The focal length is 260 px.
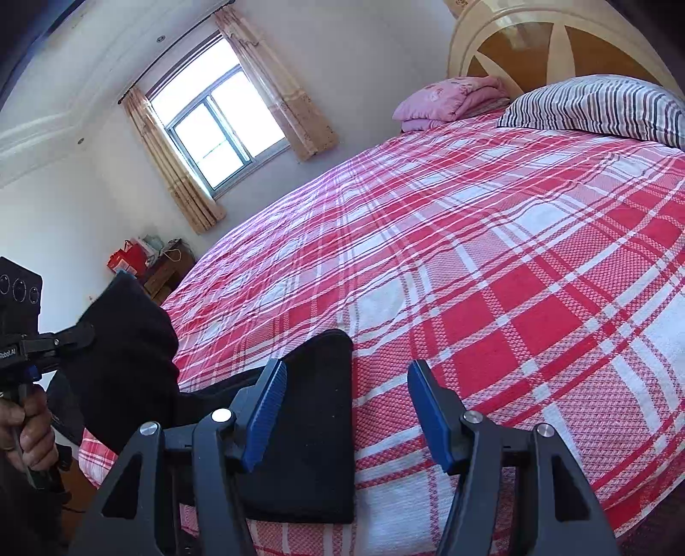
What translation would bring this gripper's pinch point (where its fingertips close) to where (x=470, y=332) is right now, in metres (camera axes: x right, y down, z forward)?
(0.073, -0.014, 0.011)

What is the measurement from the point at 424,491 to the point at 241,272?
2.049 feet

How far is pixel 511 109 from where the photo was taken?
0.481 meters

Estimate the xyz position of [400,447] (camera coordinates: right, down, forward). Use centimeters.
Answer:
(2.8, 7.6, 11.2)

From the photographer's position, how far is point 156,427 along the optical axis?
0.198 feet

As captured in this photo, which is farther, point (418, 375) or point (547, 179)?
point (547, 179)

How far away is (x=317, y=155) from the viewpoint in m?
2.059

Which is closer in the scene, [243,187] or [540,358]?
[540,358]

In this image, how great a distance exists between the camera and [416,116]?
98.9 cm

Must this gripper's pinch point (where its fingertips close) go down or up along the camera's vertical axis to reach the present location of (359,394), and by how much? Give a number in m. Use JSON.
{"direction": "down", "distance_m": 0.029}

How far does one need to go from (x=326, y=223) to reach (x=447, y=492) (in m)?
0.527

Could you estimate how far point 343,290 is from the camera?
28.8 centimetres

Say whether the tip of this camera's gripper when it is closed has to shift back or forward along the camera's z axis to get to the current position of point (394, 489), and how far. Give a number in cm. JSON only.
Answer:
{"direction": "back", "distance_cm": 3.2}

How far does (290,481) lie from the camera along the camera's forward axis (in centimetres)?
12.1

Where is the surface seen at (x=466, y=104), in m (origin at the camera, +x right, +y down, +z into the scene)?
(0.494, -0.766, 0.766)

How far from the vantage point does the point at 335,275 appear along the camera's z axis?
33.3 cm

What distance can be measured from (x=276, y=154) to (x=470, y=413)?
2.462m

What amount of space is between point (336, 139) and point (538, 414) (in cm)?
228.5

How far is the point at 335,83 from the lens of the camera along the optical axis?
169.6cm

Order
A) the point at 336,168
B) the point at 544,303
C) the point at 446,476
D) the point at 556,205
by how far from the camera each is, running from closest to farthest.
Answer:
the point at 446,476 → the point at 544,303 → the point at 556,205 → the point at 336,168

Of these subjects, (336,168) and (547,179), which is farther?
(336,168)

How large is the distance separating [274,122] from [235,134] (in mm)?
388

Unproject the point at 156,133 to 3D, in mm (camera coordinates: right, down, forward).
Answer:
(-1833, -1570, 1698)

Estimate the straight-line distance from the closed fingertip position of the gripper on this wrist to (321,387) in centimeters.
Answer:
4.9

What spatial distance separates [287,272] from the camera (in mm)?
451

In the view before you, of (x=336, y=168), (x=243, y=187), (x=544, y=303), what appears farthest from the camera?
(x=243, y=187)

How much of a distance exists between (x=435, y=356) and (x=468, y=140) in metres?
0.643
